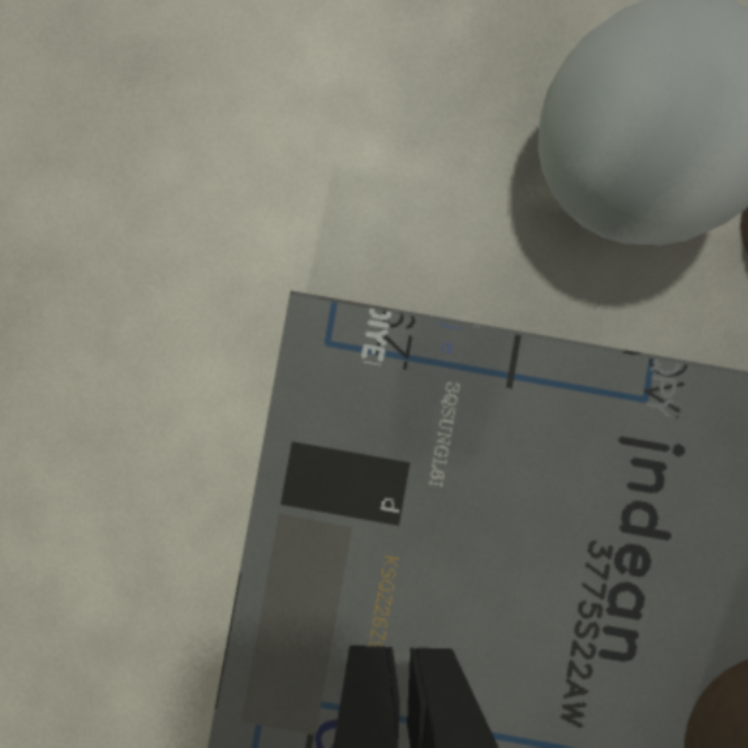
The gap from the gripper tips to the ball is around 117 mm.
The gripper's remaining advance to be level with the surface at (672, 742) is 33 mm.
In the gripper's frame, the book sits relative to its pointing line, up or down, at 15 mm up.
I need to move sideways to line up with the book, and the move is 31 mm to the right.
